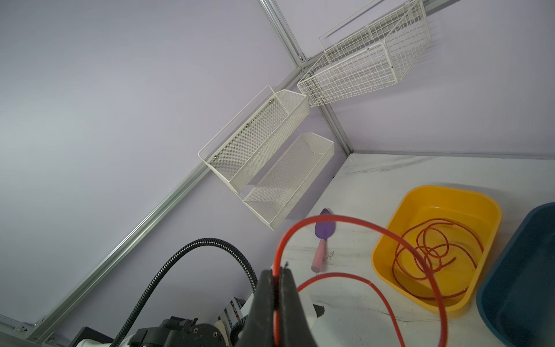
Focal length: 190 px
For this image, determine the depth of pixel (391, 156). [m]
0.695 m

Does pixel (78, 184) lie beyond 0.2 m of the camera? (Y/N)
Y

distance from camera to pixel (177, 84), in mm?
548 mm

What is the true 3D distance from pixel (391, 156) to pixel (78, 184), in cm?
92.2 cm

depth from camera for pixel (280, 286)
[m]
0.080 m

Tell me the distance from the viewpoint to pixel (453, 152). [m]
0.577 m

